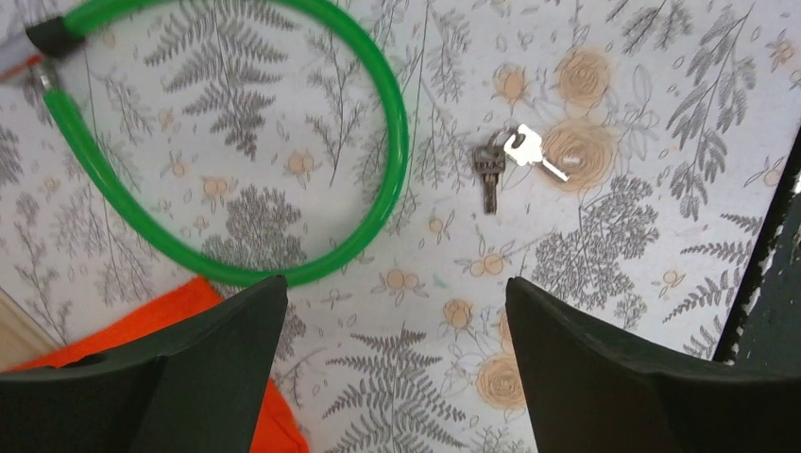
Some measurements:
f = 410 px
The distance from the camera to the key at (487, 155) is 9.1 inches.
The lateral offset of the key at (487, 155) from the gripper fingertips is 2.0 inches right.
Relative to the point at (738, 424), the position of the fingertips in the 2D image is higher.
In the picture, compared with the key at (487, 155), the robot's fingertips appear lower.
